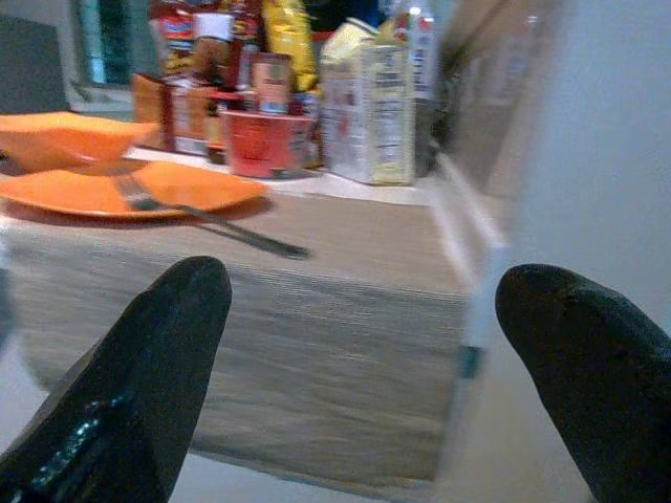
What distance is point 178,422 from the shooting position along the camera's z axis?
7.2cm

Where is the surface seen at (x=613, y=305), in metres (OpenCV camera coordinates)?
(0.048, 0.010, 0.073)

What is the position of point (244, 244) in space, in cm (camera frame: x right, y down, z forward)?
(-6.5, -0.3, 31.0)

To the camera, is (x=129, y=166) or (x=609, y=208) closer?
(x=609, y=208)

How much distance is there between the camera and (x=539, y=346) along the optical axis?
87 mm

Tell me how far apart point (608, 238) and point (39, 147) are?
50.4cm

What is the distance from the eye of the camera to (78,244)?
0.30m

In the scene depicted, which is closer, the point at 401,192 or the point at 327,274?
the point at 327,274

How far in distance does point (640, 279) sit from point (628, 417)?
0.695 ft

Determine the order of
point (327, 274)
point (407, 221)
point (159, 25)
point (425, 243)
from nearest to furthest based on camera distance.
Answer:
point (327, 274), point (425, 243), point (407, 221), point (159, 25)

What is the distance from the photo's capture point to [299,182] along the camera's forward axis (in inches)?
22.30

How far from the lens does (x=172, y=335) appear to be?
6.9 centimetres

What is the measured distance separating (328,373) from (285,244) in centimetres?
9.5

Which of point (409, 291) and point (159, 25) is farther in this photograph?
point (159, 25)

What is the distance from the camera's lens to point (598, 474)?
7.2 centimetres

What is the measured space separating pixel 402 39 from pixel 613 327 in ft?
1.78

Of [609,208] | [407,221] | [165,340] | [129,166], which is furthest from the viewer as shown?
[129,166]

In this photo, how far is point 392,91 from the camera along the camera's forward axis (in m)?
0.56

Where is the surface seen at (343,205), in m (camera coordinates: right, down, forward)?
(0.010, -0.045, 0.452)

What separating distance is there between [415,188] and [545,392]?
1.732 ft

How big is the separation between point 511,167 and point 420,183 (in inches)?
14.53

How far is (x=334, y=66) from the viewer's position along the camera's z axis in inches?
23.22

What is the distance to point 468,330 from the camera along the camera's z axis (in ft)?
0.87
